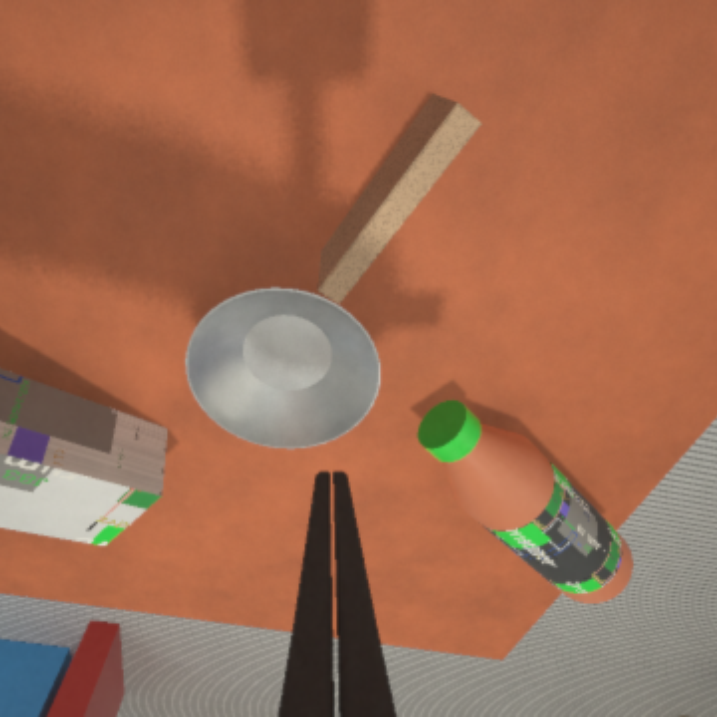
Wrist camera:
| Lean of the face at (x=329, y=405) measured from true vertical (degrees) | 50 deg |
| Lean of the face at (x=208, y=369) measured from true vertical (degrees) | 47 deg |
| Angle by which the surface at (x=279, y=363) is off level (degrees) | 0 deg |
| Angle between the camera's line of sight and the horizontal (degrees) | 57 deg |
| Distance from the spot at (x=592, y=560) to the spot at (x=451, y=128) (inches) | 10 in |
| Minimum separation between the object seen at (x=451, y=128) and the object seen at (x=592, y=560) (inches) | 4 in |
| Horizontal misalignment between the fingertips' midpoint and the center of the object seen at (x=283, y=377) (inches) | 1 in |
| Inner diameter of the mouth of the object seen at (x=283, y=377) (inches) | 4 in |
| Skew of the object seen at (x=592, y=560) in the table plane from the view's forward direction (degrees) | 39 deg |
